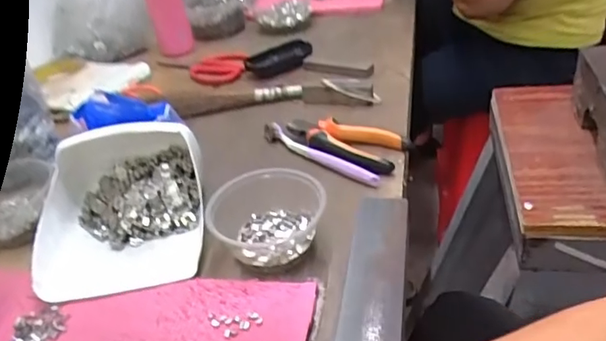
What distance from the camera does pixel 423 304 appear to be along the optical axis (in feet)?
3.470

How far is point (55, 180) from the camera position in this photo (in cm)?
52.7

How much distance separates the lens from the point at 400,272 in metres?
0.444

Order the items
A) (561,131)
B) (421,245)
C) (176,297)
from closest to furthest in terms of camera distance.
(176,297) → (561,131) → (421,245)

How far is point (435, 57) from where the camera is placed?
3.781 feet

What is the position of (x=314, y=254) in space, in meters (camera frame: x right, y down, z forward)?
(0.011, 0.077, 0.476)

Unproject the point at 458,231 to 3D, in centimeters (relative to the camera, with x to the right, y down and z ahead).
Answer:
(27.1, 10.6, 90.8)

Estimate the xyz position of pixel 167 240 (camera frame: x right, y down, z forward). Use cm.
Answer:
(-13.2, 6.9, 51.0)

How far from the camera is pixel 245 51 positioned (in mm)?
1004

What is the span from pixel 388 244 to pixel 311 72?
40.2cm

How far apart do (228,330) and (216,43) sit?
2.289 feet

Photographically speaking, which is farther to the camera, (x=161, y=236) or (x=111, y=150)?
(x=111, y=150)

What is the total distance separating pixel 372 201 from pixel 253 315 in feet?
0.580

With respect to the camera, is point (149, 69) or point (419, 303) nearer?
point (149, 69)

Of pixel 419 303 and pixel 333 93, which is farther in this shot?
pixel 419 303

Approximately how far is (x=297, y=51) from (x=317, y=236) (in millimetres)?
419

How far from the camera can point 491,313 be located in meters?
0.590

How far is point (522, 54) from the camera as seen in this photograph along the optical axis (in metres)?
1.158

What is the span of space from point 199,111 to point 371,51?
0.901ft

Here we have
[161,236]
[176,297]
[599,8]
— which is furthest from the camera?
[599,8]

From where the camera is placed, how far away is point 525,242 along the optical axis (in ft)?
1.755

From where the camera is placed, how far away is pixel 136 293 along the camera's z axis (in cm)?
45.2
